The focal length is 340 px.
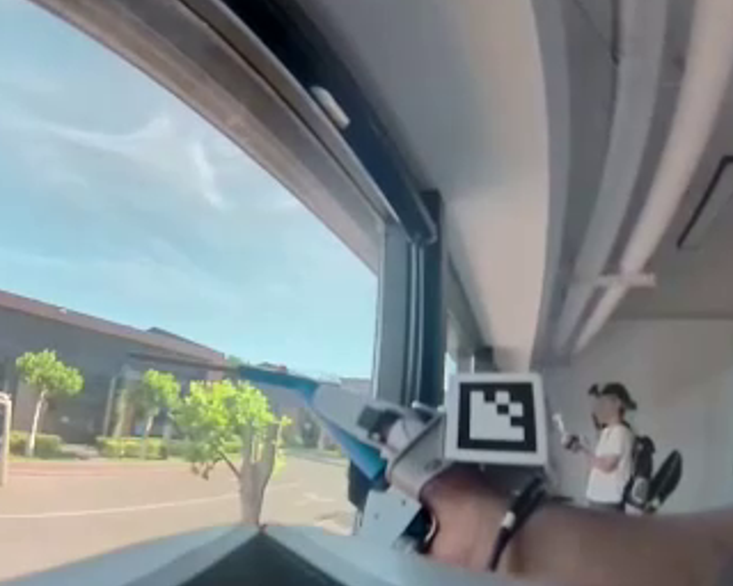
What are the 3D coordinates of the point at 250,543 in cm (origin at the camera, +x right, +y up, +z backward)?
(-2.9, -7.1, -7.8)

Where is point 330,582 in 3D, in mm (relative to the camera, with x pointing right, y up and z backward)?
(-4, -66, -64)

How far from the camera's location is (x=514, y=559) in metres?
0.179

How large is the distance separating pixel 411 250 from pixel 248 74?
455mm

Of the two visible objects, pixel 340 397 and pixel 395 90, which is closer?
pixel 340 397

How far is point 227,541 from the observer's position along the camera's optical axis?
0.073 m

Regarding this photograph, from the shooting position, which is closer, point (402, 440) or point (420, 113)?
point (402, 440)

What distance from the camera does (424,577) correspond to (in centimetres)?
6.6

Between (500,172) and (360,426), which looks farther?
(500,172)

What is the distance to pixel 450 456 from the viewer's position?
0.211 meters

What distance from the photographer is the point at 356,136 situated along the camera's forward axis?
482mm

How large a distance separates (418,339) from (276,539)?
2.042ft

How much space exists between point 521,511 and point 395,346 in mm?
491

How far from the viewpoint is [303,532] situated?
0.276 feet

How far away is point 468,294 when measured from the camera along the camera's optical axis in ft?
4.444

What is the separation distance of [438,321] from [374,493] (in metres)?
0.499

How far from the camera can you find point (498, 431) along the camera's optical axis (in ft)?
0.715

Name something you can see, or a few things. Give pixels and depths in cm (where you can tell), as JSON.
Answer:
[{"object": "squeegee", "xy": [324, 401], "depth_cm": 28.6}, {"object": "person", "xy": [612, 449]}]
